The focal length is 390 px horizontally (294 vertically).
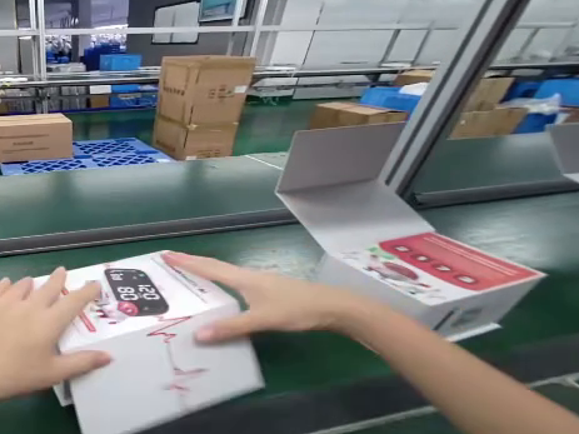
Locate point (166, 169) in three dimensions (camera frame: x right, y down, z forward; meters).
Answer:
(-0.786, -0.454, 2.905)

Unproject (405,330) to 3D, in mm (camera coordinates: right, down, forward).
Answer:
(64, 97, 340)

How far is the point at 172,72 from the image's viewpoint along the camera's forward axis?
256.4cm

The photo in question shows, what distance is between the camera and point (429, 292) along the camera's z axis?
1.560 ft

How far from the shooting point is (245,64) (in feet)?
8.855

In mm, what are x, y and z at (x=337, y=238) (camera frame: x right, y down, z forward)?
(45, 31, 524)

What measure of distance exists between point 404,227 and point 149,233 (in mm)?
331

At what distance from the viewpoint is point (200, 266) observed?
14.78 inches

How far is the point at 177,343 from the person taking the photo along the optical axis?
0.326 metres

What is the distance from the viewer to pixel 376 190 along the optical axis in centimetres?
61.4

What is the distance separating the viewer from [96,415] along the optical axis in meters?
0.274

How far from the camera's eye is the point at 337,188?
0.581 meters

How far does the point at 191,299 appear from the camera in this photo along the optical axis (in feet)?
1.167
